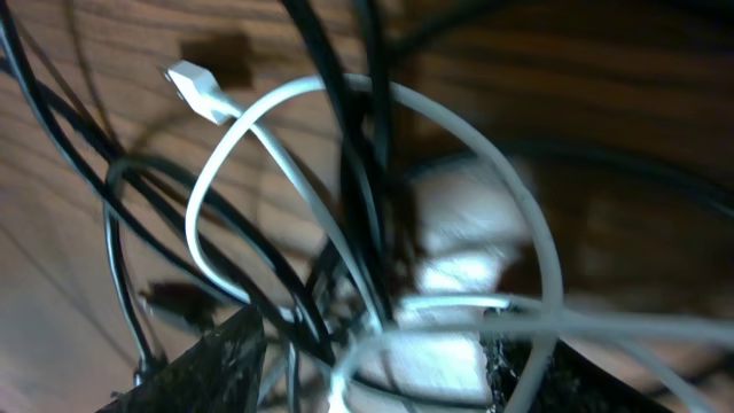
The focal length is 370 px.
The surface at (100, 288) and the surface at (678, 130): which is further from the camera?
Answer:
the surface at (100, 288)
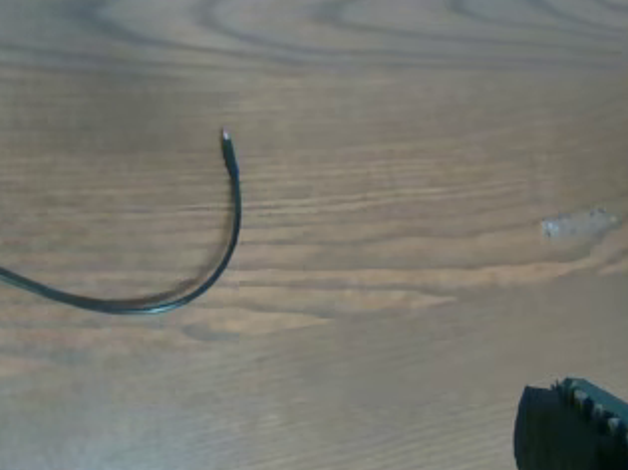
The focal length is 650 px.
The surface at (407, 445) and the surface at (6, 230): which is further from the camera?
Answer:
the surface at (407, 445)
